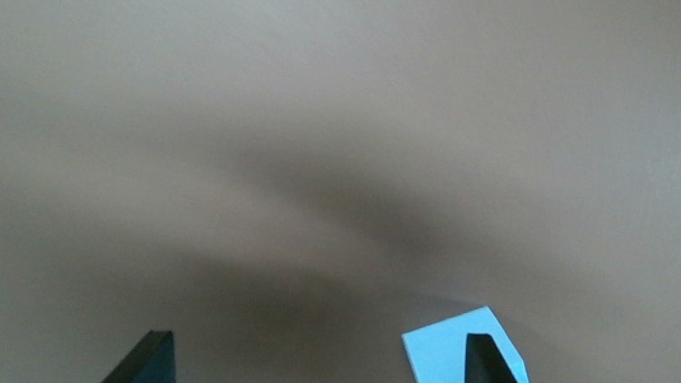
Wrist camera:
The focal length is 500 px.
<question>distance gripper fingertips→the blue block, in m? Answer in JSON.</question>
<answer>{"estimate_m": 0.121}</answer>
